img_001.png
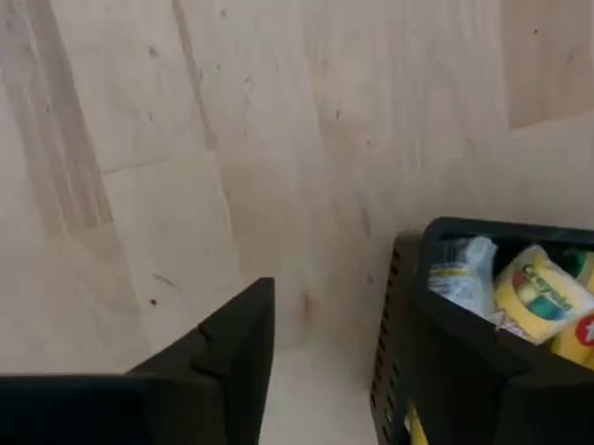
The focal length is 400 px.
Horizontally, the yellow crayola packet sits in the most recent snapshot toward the right.
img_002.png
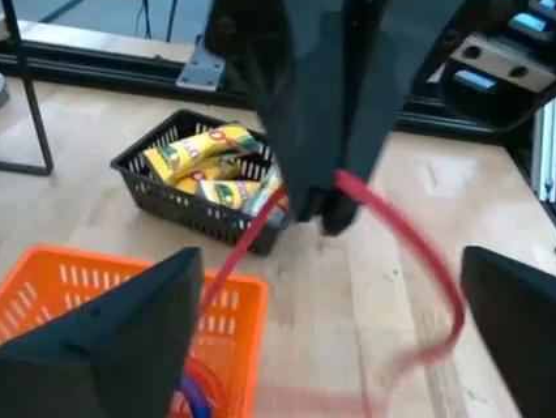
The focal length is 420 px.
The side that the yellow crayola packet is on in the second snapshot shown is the left.
